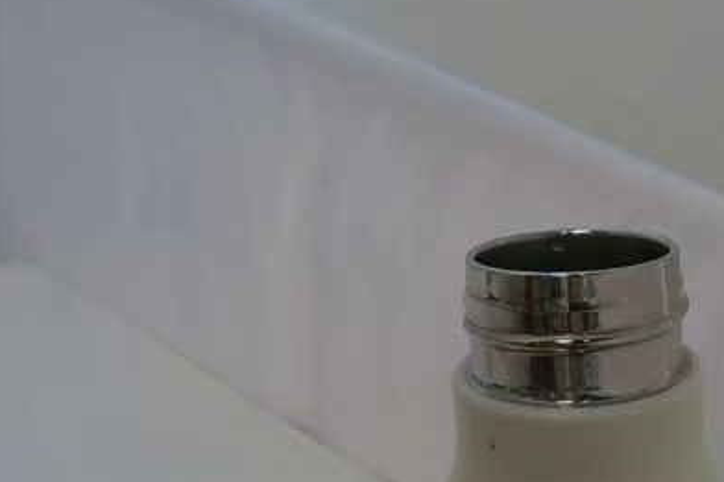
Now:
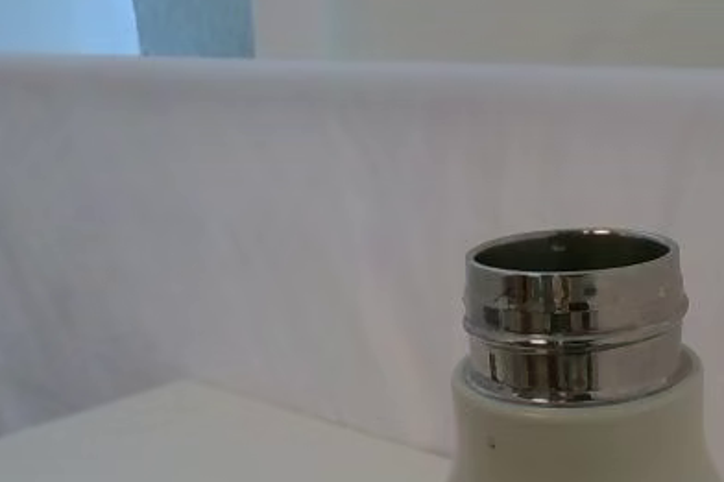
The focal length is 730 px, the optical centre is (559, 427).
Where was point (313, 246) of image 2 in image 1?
[233, 182]
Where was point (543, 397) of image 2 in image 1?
moved
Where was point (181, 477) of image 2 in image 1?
[8, 371]
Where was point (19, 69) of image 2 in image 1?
out of view
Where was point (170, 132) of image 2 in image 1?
[108, 6]
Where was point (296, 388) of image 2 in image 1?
[164, 315]
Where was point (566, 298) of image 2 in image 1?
moved
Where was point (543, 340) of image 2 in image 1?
moved
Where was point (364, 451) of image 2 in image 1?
[221, 401]
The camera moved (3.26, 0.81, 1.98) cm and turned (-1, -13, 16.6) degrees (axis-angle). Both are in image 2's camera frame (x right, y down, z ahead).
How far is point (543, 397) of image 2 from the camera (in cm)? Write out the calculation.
Same point in image 1: it moved, so can't triangulate
Depth: about 12.0 cm
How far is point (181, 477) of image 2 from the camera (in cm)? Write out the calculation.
Same point in image 1: (8, 371)
Lens distortion: too large to triangulate
Depth: about 58.4 cm
